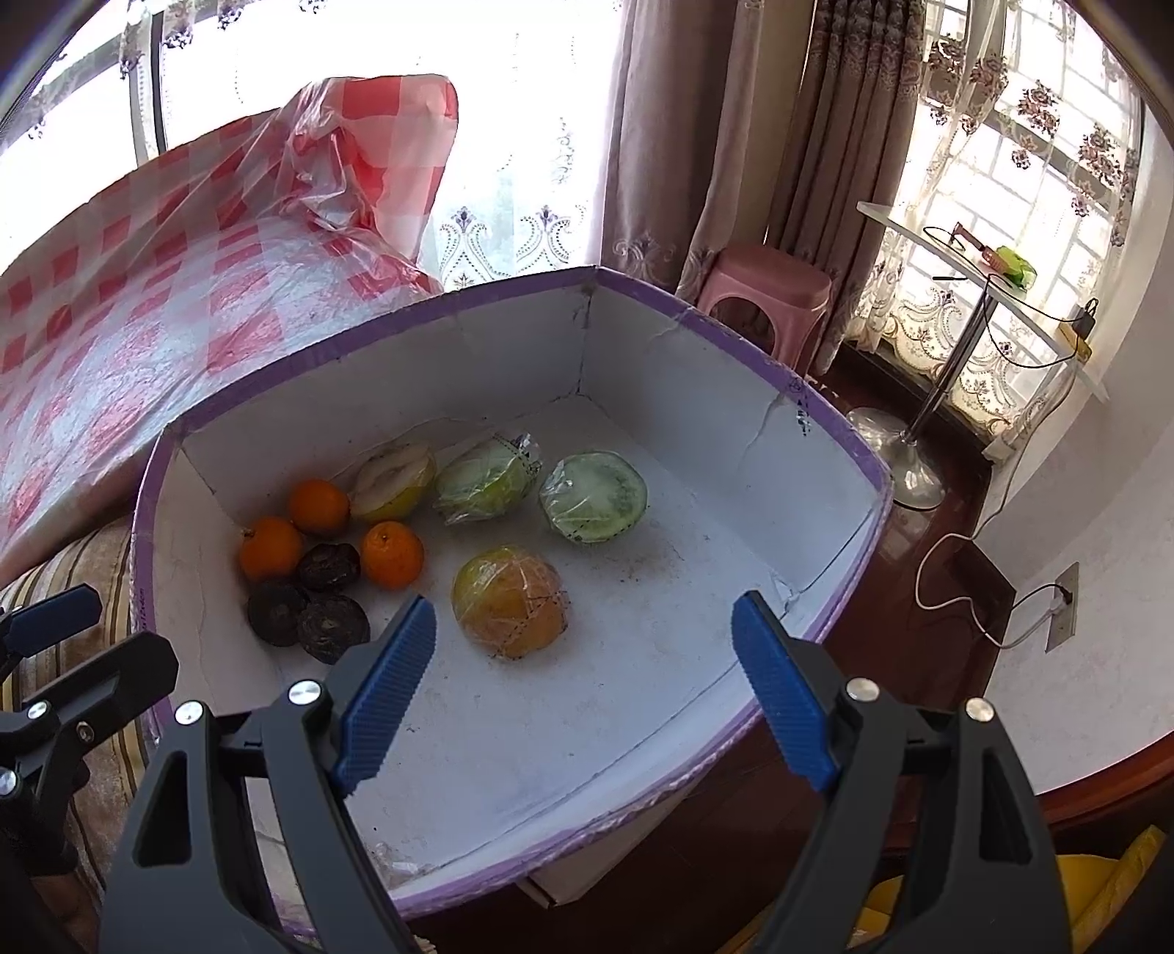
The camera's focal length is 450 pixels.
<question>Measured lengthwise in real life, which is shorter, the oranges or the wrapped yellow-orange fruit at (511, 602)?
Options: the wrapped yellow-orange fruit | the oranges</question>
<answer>the oranges</answer>
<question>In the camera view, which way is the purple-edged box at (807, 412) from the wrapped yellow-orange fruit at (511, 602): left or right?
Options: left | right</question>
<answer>right</answer>
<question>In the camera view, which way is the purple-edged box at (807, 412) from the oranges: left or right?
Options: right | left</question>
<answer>right</answer>
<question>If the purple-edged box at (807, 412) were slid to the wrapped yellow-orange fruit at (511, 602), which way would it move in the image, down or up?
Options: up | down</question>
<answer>down</answer>
